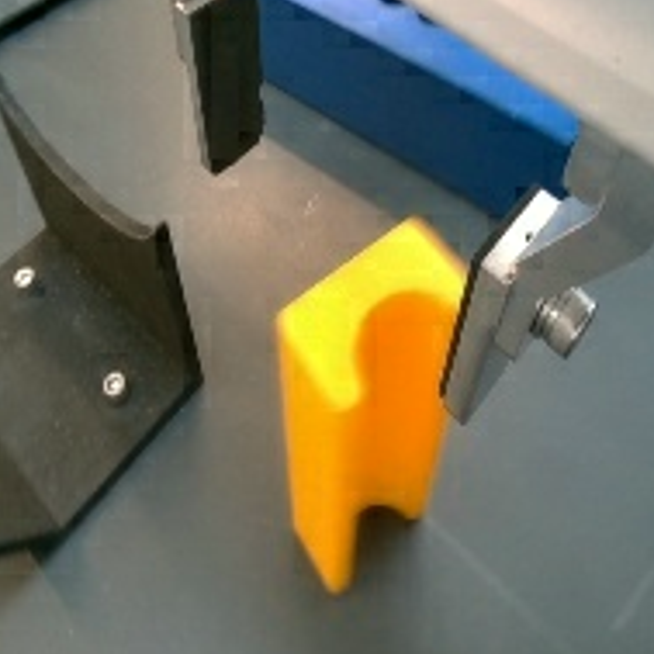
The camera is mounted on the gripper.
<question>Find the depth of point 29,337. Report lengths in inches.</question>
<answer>I'd say 10.0 inches.</answer>
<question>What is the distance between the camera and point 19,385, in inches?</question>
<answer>9.5 inches from the camera.</answer>
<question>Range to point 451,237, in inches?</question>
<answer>I'd estimate 11.6 inches.</answer>
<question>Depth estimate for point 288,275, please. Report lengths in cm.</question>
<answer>Somewhere near 28.2 centimetres.</answer>
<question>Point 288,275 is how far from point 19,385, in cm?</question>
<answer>I'd say 13.4 centimetres.</answer>
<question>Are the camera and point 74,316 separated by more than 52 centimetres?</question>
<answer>no</answer>
